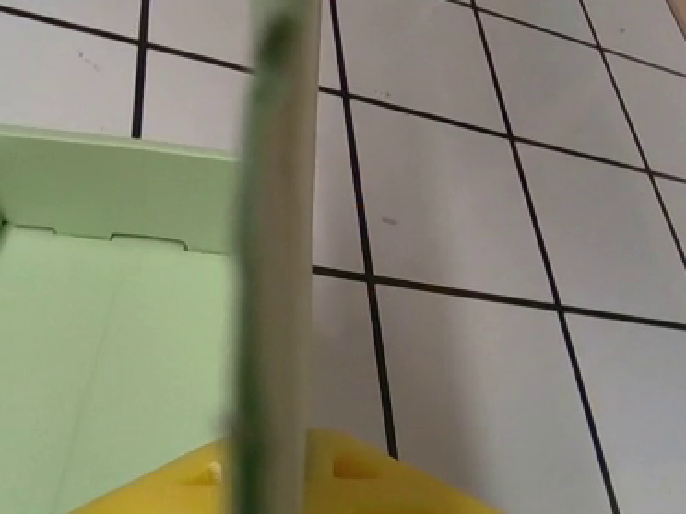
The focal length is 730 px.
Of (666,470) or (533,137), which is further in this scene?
(533,137)

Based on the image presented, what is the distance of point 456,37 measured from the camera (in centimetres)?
41.8

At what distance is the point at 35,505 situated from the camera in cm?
19.1

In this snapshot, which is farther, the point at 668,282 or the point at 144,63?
the point at 668,282

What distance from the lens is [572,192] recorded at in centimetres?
39.8

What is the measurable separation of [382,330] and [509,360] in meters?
0.06

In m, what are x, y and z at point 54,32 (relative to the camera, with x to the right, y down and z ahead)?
(-0.119, -0.093, 0.286)

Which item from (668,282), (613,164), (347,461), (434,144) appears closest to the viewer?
(347,461)

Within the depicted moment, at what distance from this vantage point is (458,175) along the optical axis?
0.36 metres

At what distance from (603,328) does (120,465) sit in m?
0.24

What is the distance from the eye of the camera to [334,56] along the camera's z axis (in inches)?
14.25

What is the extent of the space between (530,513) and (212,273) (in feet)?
0.49

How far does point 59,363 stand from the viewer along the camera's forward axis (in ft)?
0.70

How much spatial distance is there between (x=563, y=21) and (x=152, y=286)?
1.187 feet

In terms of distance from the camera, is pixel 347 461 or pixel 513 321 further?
pixel 513 321

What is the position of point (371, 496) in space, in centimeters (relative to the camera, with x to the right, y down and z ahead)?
(0.3, 2.4, 7.6)

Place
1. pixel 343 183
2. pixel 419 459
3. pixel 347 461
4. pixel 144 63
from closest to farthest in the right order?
1. pixel 347 461
2. pixel 419 459
3. pixel 144 63
4. pixel 343 183

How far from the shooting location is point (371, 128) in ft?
1.14

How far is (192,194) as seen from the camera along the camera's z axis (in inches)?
9.02

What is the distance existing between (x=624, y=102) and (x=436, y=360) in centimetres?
25.7

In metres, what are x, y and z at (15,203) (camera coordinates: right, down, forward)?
(-0.106, -0.017, 0.226)

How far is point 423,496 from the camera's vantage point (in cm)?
7.6

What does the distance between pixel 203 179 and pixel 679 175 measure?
0.34m
